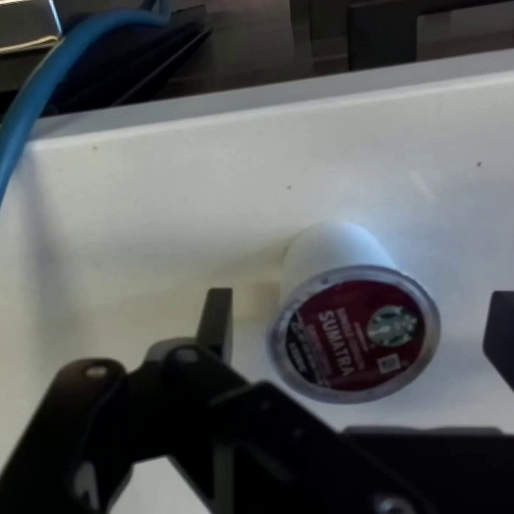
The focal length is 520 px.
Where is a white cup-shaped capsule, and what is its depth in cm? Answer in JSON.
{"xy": [353, 315], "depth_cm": 15.1}
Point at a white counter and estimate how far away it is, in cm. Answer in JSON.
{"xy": [157, 235], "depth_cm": 18.9}
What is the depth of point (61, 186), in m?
0.18
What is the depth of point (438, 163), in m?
0.18
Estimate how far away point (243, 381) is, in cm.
10.8
